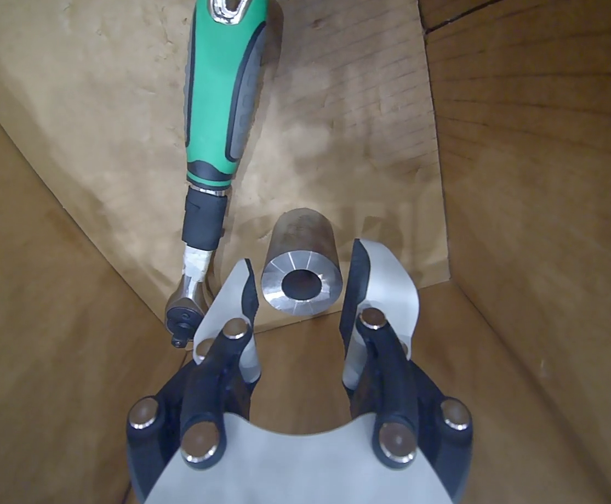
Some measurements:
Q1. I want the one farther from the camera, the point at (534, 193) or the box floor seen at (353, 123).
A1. The more distant is the box floor seen at (353, 123).

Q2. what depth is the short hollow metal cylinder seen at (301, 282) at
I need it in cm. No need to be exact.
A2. Around 13 cm.

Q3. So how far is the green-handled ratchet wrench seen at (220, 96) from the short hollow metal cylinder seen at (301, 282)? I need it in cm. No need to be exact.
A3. I'd say 9 cm.

